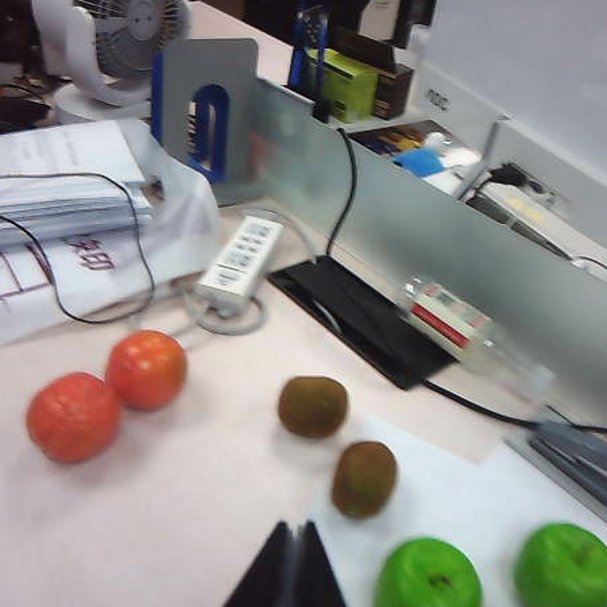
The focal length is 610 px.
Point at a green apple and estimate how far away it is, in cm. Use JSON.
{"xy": [429, 580], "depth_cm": 44.1}
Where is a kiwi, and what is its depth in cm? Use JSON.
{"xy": [366, 472], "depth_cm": 53.6}
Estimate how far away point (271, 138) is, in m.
0.966
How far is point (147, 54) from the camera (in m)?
1.037
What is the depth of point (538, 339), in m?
0.718
